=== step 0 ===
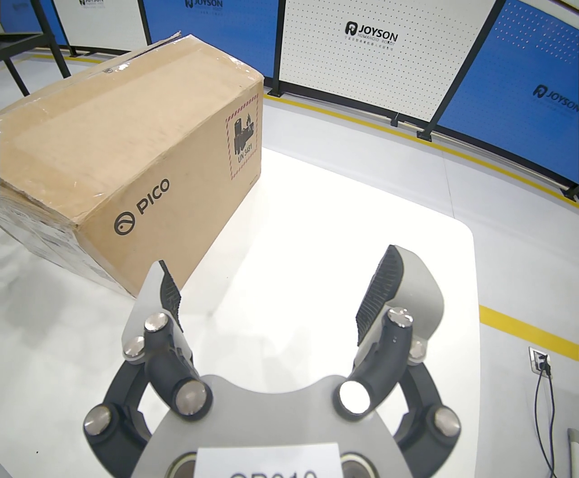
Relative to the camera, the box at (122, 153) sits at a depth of 16.4 cm.
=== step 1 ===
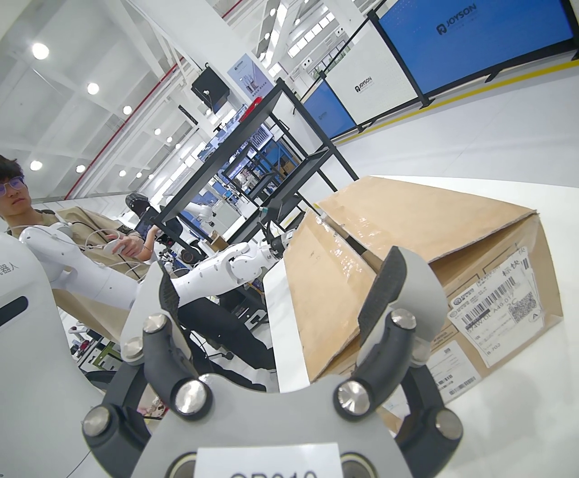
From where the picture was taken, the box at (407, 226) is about 24.2 cm away.
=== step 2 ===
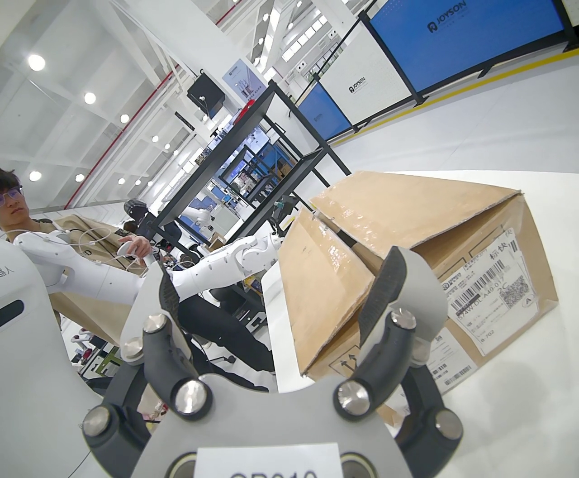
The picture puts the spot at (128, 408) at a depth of 7.0 cm.
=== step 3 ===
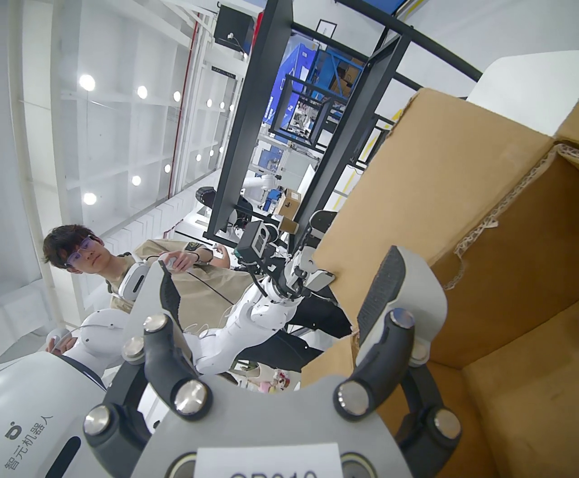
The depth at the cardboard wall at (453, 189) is 15.9 cm.
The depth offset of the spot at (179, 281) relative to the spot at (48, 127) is -167.7 cm.
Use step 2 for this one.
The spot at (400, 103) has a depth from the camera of 264.0 cm.
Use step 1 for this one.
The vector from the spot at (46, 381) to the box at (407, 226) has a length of 56.2 cm.
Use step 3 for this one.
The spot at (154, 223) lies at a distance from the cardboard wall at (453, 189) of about 541.7 cm.
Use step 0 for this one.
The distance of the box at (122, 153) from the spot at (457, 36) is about 238.9 cm.
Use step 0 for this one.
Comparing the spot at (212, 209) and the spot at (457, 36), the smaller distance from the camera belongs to the spot at (212, 209).
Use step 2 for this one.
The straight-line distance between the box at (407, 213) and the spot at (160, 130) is 627.8 cm.
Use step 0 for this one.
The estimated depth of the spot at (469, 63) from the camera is 148.2 cm.
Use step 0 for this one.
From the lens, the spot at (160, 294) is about 9.3 cm away.
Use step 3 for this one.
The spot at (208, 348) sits 56.9 cm from the camera.
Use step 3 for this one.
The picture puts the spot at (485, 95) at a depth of 37.0 cm.
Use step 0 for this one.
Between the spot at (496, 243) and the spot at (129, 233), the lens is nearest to the spot at (129, 233).
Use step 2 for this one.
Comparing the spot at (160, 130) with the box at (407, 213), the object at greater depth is the spot at (160, 130).
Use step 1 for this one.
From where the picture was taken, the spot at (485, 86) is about 177.6 cm away.
